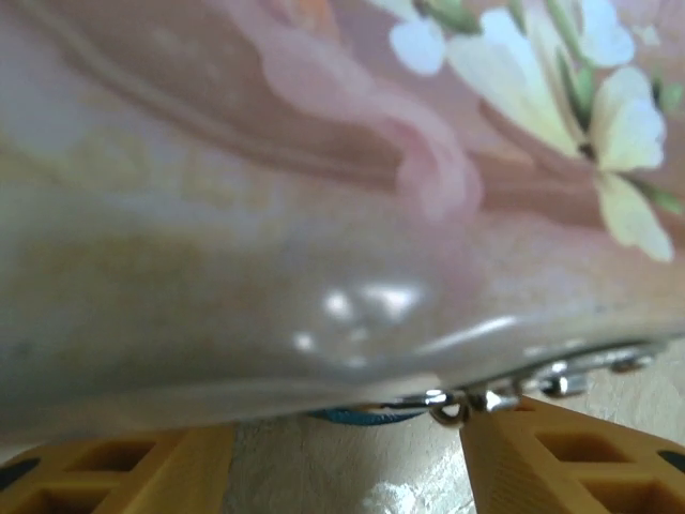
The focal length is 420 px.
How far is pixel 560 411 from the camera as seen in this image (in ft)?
0.251

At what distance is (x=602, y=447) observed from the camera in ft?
0.220

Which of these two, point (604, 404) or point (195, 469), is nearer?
point (195, 469)

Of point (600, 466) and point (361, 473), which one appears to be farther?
point (361, 473)

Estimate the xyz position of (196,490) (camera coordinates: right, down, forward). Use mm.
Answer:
(-25, 42, 73)

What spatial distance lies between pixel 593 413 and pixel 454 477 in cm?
6.0

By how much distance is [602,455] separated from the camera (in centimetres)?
6.7

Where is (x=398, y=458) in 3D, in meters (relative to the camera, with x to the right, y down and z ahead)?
(0.016, 0.054, 0.110)

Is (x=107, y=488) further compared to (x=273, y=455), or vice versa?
(x=273, y=455)

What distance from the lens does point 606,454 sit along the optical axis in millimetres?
66

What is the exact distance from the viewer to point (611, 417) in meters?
0.142

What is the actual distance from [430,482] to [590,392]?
70mm

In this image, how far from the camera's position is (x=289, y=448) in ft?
0.330

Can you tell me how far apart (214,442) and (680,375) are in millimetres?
177

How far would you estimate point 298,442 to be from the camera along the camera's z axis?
4.01 inches

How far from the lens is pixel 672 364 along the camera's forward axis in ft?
0.528
